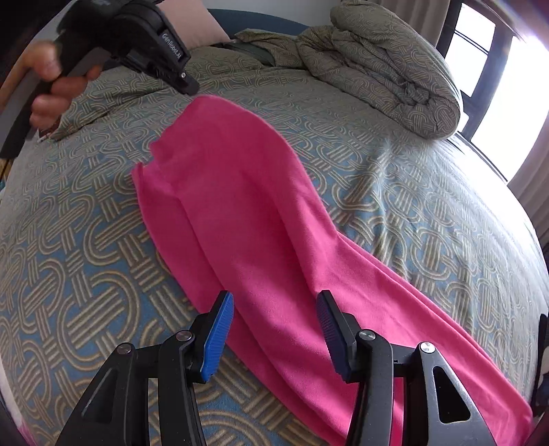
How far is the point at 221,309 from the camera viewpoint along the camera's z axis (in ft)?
0.311

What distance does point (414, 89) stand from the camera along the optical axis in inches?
15.81

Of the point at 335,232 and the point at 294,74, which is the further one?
the point at 294,74

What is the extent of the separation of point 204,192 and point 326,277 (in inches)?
4.53

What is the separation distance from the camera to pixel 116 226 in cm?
14.0

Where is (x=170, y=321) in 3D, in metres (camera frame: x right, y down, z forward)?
(-0.064, 0.049, 0.111)

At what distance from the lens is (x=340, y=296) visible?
5.32 inches

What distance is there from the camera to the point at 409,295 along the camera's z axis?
0.454ft

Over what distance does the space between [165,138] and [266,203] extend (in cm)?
14.3

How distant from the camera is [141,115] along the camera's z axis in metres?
0.274

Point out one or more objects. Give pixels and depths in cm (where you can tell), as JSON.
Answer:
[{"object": "bundled duvet", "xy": [384, 65]}, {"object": "patterned bedspread", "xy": [69, 261]}, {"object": "pink pants", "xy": [254, 220], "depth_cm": 15.4}, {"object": "window", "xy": [487, 62]}]

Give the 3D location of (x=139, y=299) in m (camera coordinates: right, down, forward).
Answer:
(-0.088, 0.038, 0.114)

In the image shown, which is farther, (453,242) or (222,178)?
(453,242)

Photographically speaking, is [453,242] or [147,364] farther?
[453,242]

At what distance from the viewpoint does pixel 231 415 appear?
0.278ft

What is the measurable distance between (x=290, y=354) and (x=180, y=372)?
0.234ft

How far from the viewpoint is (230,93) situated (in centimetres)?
36.4

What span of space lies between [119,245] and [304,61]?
2.894 feet
